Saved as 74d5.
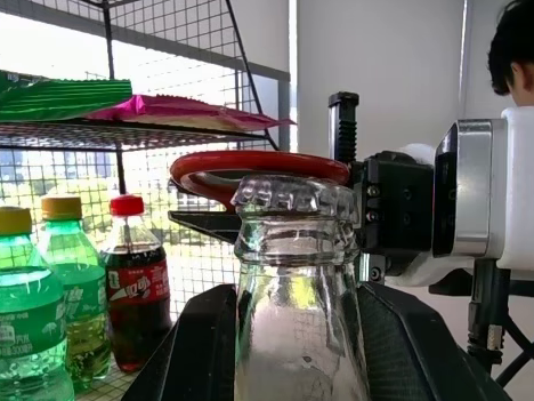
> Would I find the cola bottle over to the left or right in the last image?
Left.
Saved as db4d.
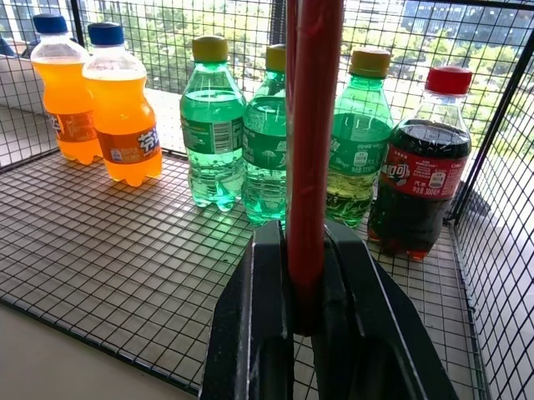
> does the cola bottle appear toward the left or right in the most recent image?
Right.
